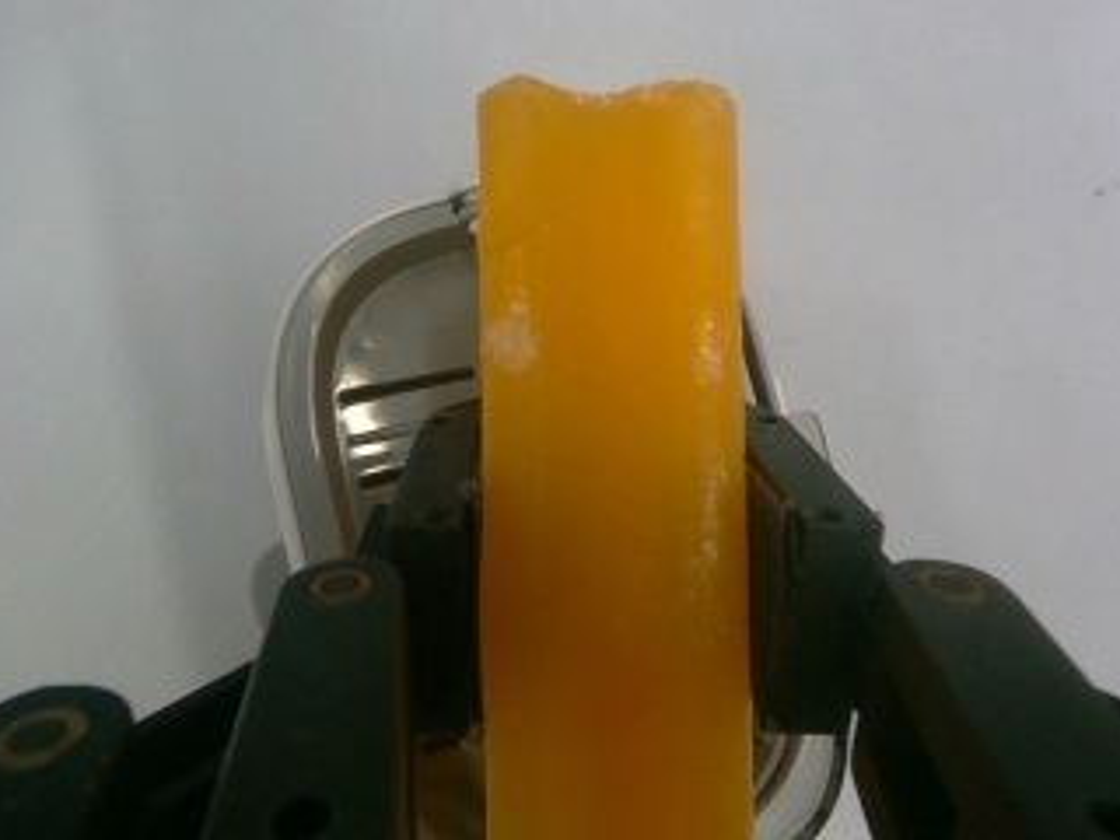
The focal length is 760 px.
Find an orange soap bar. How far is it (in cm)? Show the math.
Location: (610, 271)
Edges: (484, 458), (743, 458)
Apparent size = 743 - 484 = 259 px
Real size ~ 2.8 cm
Distance = focal length * real size / apparent size = 760 * 2.8 / 259 = 8.2 cm
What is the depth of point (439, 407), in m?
0.12
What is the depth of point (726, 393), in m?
0.08
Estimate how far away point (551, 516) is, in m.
0.08
